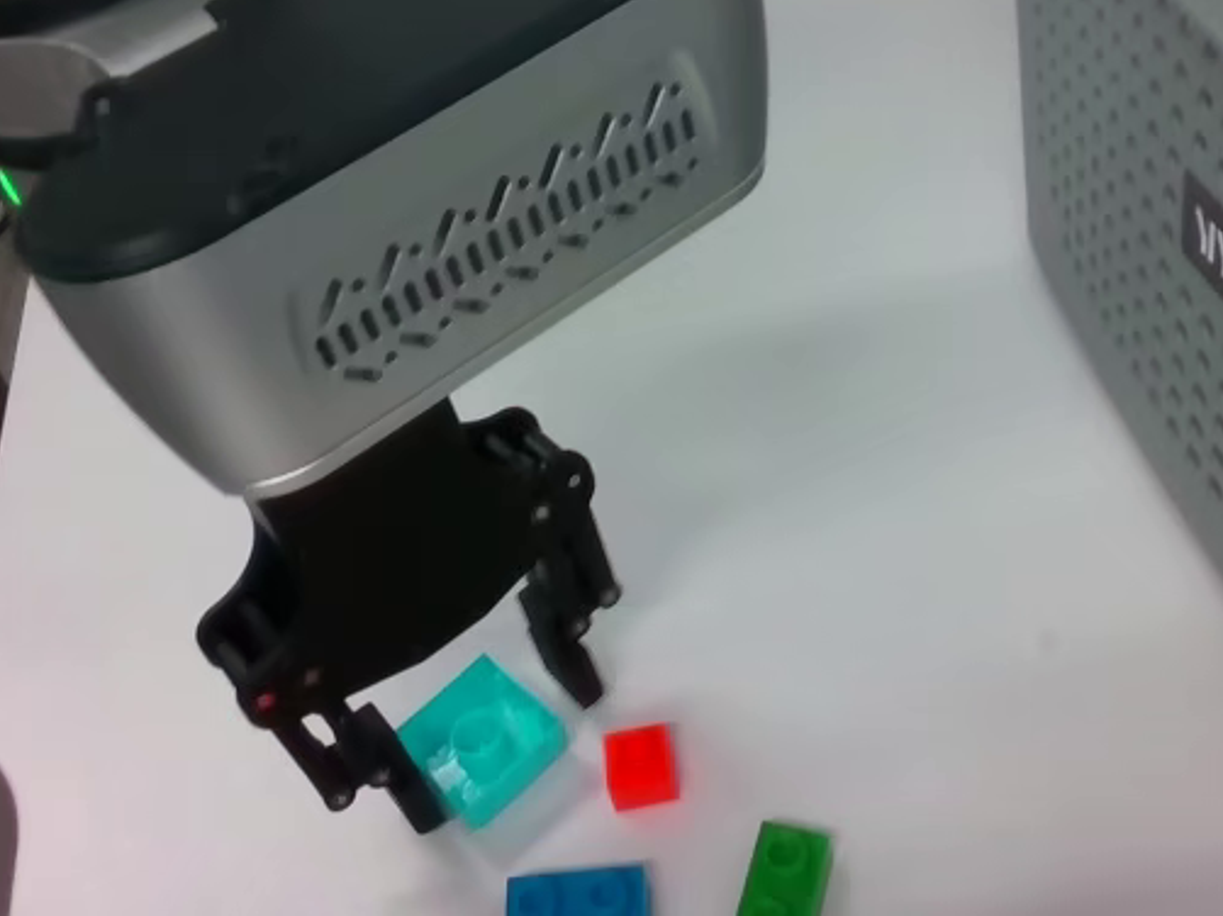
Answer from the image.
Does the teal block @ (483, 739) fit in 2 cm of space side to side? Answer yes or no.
No
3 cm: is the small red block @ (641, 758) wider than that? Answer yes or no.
No
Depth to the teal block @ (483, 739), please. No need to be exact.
It's roughly 36 cm from the lens.
